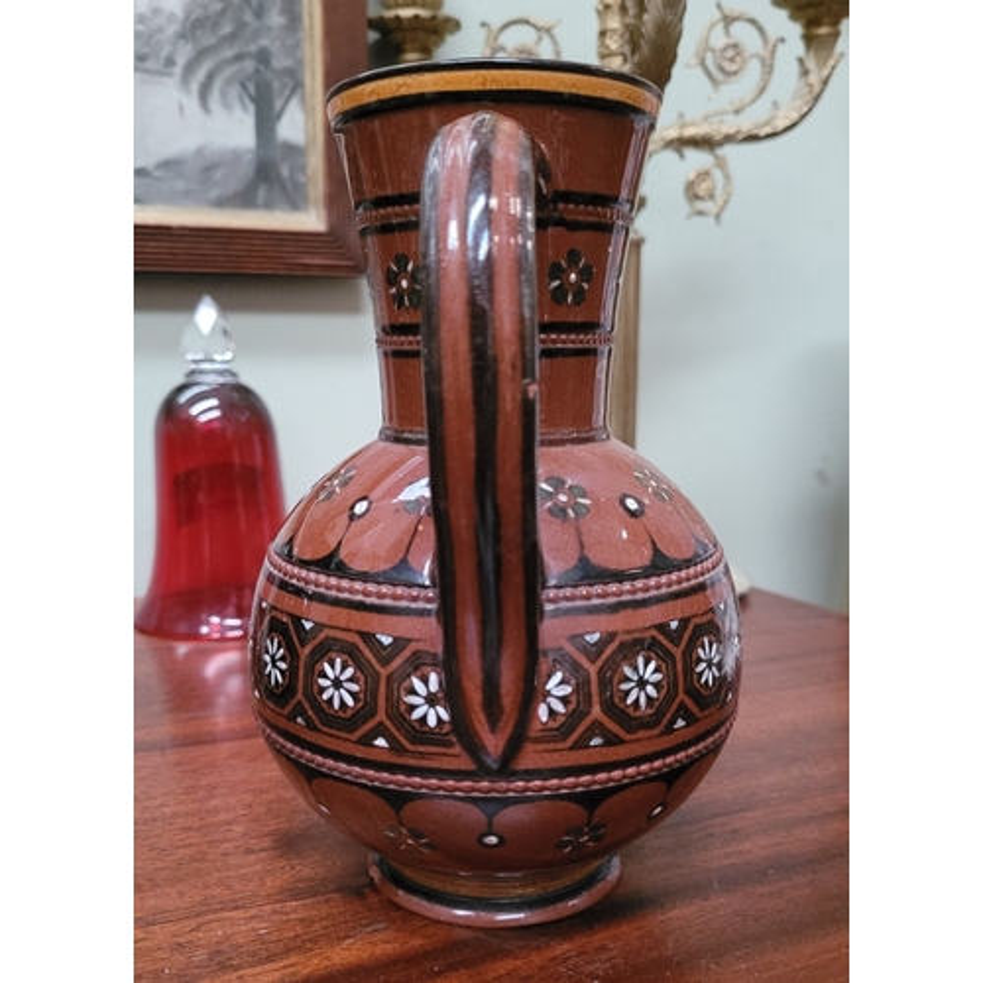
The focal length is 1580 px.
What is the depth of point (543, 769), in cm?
41.5
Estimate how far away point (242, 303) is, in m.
0.823
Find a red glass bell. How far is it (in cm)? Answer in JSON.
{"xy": [211, 494], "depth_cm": 75.5}
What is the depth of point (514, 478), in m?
0.383
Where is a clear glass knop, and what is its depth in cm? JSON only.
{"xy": [207, 337], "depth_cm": 75.5}
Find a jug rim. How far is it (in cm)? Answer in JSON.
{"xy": [490, 85], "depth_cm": 41.5}
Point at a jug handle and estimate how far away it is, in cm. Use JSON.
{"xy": [486, 425], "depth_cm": 38.0}
